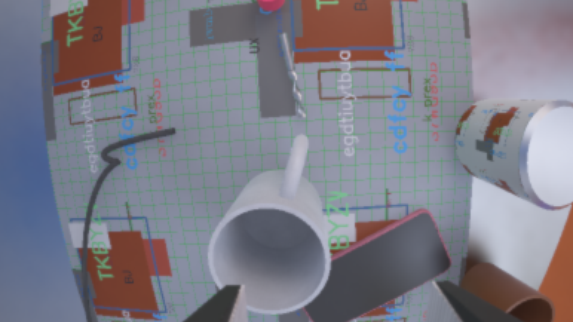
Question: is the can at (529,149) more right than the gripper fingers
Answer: yes

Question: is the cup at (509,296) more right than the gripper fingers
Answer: yes

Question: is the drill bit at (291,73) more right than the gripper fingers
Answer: no

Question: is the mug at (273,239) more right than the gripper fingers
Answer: no

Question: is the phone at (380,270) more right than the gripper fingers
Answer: yes

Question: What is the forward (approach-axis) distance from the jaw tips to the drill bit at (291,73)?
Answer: Close to 195 mm.

